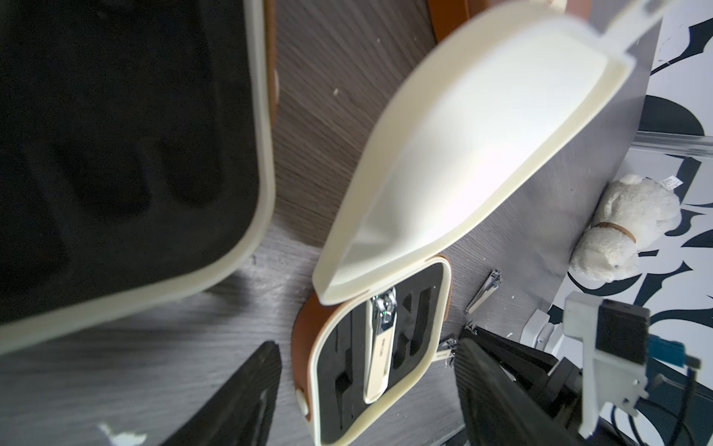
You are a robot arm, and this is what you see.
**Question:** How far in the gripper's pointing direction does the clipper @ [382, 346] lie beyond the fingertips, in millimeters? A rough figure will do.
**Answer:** About 33 mm.

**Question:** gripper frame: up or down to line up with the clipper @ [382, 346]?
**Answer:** Down.

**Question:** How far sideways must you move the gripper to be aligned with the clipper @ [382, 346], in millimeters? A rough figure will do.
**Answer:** 12 mm right.

